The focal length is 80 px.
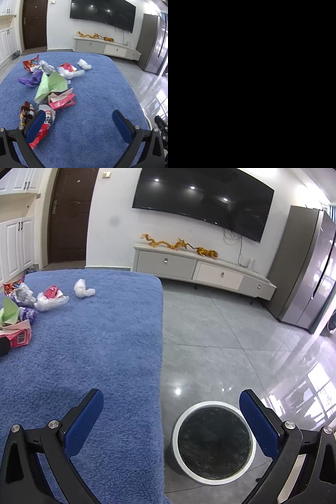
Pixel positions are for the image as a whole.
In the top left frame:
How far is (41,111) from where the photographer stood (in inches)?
3.52

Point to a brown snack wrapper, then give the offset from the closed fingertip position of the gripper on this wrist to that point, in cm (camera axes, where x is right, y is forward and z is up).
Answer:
[26,113], offset (-11.8, 0.3, -2.6)

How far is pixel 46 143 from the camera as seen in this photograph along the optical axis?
10.7 cm

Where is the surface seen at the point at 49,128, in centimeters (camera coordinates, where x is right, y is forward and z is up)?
(-7.0, 13.5, -9.4)

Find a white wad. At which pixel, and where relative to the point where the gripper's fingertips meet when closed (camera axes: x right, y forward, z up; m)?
(84,64), offset (0.009, 0.170, 0.116)

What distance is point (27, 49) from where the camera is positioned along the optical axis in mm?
1879

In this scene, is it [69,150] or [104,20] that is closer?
[69,150]

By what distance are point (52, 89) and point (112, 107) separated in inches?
6.19

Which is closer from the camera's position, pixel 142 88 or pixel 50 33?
pixel 142 88

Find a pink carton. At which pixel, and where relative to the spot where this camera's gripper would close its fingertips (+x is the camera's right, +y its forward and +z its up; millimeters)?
[62,101], offset (-40, 38, 1)

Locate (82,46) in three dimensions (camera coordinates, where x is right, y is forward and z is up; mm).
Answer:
(-13, 1403, 720)

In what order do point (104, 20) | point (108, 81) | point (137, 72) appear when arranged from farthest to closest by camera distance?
point (137, 72), point (104, 20), point (108, 81)

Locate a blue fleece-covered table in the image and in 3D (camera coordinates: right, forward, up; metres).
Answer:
(93, 98), at (0.025, 0.209, -0.038)

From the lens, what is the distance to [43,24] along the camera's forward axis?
1539 mm

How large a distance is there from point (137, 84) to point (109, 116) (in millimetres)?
1273

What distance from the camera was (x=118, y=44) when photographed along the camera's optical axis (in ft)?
5.076

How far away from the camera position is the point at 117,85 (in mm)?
253

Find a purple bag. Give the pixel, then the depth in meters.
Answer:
(31,79), 0.211 meters

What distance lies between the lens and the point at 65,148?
0.354ft

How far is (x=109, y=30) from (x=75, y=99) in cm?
188.7

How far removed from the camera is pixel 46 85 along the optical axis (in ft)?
0.547

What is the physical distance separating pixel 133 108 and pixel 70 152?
199mm
